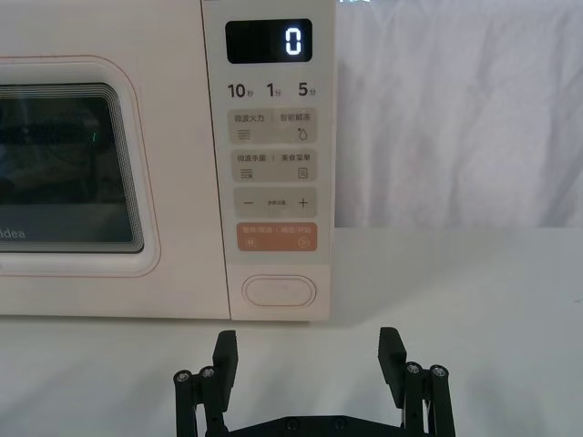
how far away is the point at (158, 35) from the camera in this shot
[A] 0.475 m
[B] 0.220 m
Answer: B
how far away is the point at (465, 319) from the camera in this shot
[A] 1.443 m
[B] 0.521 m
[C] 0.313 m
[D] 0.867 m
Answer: C
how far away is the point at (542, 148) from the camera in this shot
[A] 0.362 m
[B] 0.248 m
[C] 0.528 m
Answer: C
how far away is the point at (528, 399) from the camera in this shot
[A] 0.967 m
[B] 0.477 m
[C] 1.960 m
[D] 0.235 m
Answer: D
